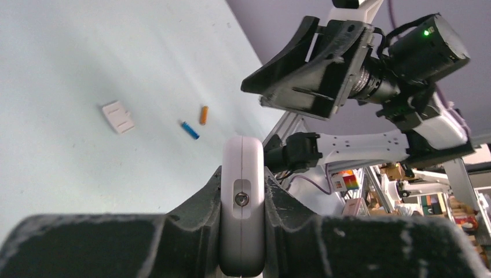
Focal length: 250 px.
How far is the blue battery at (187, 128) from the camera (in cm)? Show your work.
Physical span ≈ 4.3 cm
Opposite edges: (182, 122), (197, 138)
Span in pixels = sqrt((197 - 182)^2 + (138 - 122)^2) = 22 px
Depth = focal length * physical span / span in pixels = 250 * 4.3 / 22 = 48.9 cm
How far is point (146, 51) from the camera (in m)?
0.475
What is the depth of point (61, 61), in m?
0.357
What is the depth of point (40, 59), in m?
0.339
